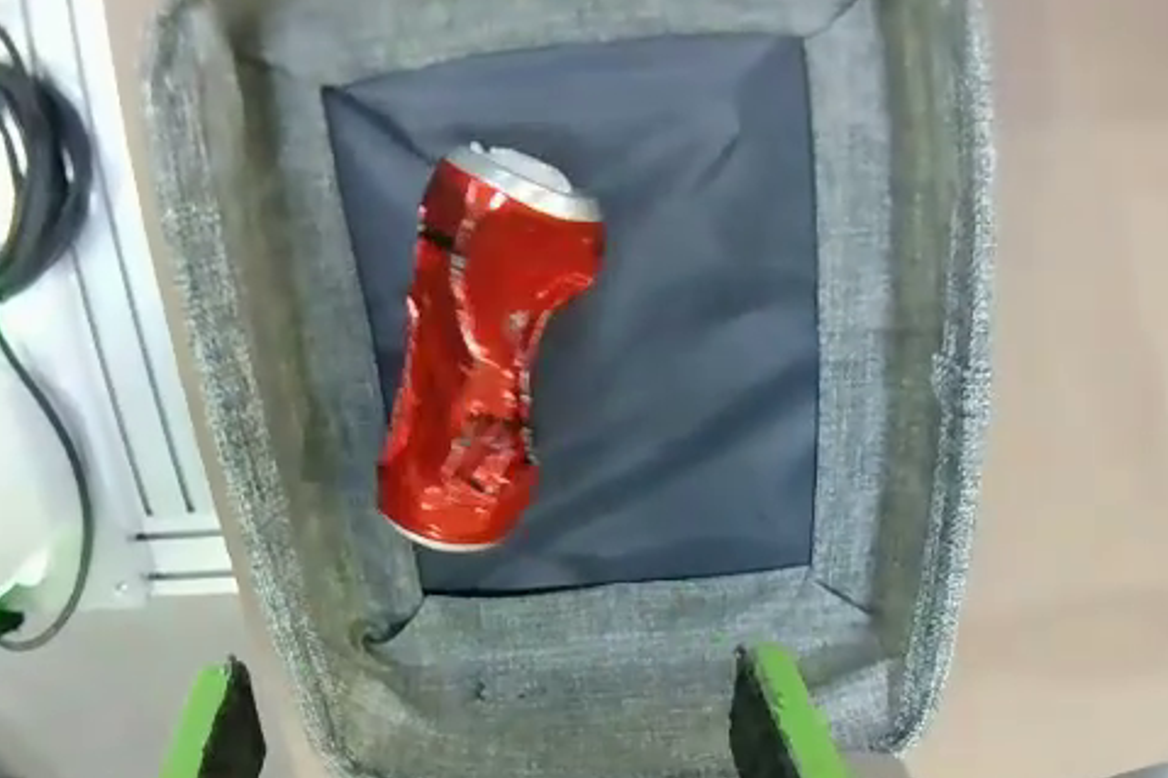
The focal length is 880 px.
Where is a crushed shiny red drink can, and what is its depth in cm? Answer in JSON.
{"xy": [510, 242], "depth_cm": 25.9}
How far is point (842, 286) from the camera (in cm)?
28.3
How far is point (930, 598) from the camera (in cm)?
26.4
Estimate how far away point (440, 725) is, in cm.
33.9
